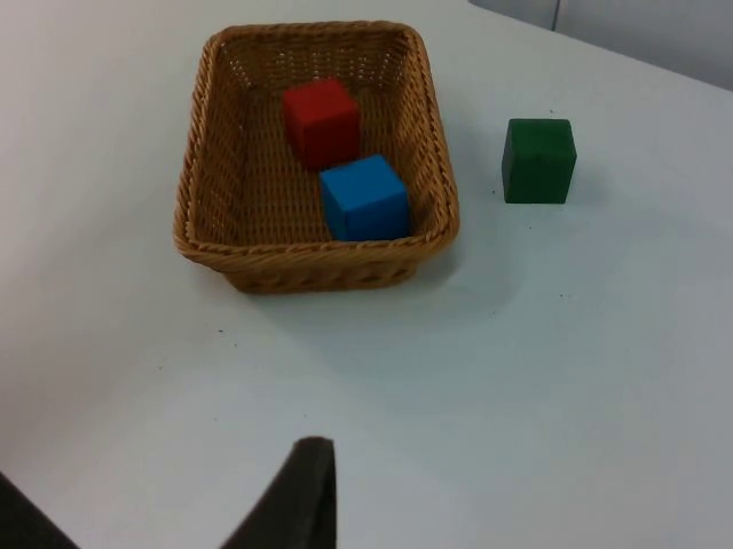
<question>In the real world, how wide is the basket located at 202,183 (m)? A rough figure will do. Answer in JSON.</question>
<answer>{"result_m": 0.20}</answer>
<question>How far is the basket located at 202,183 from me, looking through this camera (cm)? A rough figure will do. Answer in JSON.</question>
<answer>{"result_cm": 51}</answer>
